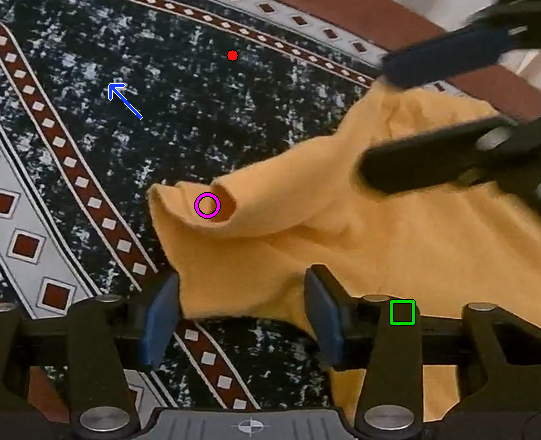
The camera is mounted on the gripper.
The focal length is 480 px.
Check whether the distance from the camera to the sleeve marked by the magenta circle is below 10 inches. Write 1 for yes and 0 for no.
1
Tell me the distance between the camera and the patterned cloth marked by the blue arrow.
8.0 inches
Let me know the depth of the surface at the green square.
4.0 inches
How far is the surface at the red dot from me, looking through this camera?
9.8 inches
